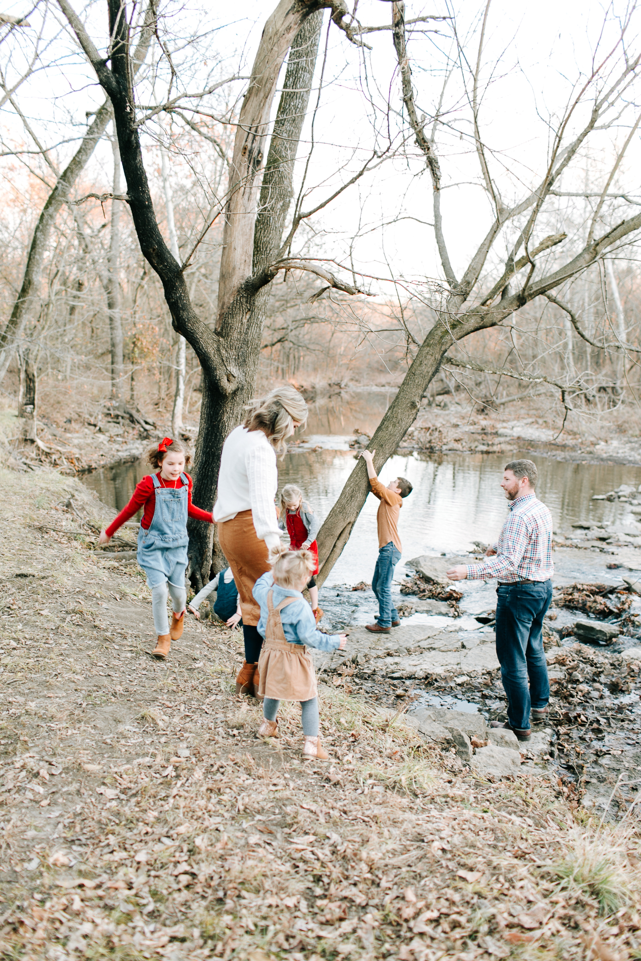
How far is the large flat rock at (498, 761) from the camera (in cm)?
452.0
